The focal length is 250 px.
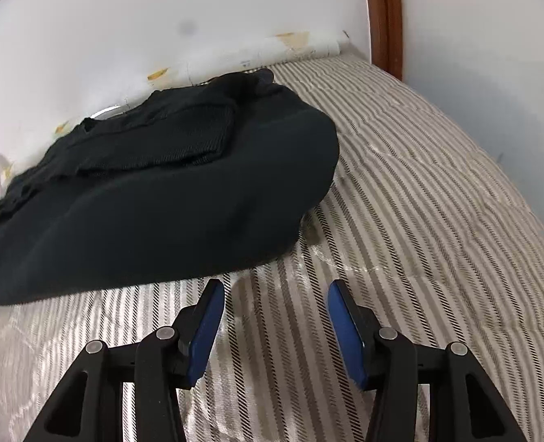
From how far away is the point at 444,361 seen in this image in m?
0.057

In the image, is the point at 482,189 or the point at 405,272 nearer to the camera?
the point at 405,272

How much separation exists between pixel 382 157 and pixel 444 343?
0.473 ft

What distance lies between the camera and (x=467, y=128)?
248mm

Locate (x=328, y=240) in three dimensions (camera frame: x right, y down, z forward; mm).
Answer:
(32, 11, 141)

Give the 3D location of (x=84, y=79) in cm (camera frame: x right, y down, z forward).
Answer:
(-38.1, -28.5, 33.9)

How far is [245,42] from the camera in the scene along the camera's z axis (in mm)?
366

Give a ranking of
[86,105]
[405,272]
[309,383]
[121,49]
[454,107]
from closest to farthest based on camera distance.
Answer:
1. [309,383]
2. [405,272]
3. [454,107]
4. [121,49]
5. [86,105]

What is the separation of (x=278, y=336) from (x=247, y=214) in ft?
0.215

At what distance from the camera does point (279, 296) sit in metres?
0.123

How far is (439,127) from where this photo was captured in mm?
199

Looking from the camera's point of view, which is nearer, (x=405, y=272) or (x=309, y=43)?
(x=405, y=272)

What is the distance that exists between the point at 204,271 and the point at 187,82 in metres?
0.361

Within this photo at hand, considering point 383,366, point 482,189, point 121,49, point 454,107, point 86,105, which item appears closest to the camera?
point 383,366

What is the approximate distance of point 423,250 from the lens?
125mm

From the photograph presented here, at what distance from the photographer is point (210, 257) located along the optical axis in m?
0.135

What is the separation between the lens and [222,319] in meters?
0.119

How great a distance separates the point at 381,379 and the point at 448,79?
38.1cm

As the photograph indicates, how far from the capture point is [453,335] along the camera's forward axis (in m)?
0.091

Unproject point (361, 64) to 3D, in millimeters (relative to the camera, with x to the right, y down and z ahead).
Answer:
(148, -260, 337)

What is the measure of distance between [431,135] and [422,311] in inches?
6.76

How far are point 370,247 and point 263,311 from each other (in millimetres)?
69

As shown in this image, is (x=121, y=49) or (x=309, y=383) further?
(x=121, y=49)
